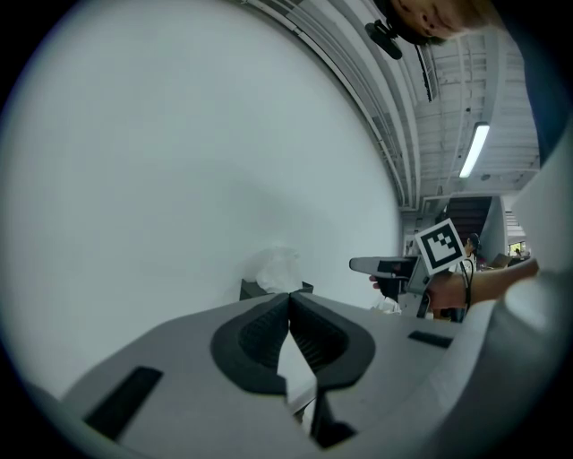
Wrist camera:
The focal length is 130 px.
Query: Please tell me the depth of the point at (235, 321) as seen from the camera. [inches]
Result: 2.5 inches.
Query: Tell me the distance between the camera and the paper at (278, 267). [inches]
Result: 13.4 inches.
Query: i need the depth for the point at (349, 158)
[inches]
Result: 28.1 inches.
